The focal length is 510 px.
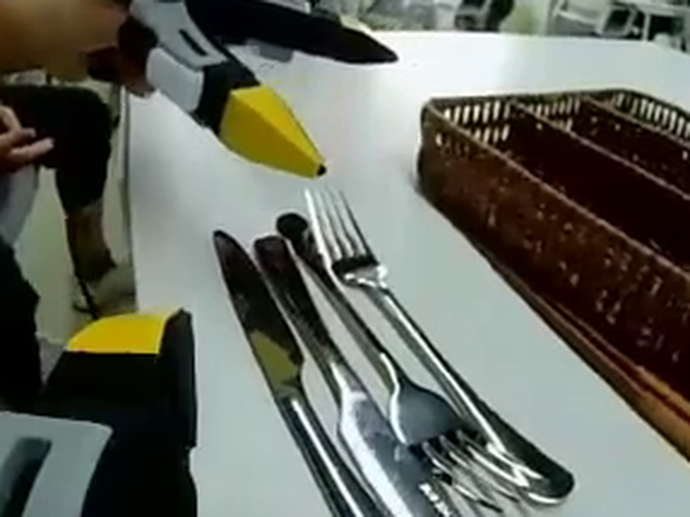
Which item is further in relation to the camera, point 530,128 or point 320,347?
point 530,128

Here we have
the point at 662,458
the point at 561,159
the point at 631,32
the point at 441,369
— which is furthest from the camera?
the point at 631,32

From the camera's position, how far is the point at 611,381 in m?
0.196

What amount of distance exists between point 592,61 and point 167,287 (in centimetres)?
79.8

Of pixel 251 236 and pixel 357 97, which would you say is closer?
pixel 251 236

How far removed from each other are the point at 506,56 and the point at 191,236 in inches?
24.73

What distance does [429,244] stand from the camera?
0.286 metres

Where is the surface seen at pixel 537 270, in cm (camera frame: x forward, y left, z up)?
(25.5, -9.9, -0.9)

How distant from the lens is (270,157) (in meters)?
0.213

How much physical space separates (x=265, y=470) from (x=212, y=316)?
0.273 ft

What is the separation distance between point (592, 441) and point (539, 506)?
0.038 metres

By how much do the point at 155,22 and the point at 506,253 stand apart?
221 mm

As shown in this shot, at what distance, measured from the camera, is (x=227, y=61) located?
21.9 cm

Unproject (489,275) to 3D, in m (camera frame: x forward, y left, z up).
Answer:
(0.263, -0.075, -0.010)

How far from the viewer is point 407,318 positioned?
0.236m

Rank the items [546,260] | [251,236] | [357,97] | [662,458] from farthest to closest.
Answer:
[357,97]
[251,236]
[546,260]
[662,458]

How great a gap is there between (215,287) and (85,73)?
0.501 feet

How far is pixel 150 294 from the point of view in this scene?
0.764ft

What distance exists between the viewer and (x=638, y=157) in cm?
35.1

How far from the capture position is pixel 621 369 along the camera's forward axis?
19.5cm

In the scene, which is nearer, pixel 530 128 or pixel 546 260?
pixel 546 260

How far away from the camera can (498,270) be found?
10.54 inches

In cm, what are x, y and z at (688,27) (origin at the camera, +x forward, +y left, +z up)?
(285.6, -255.3, 158.8)
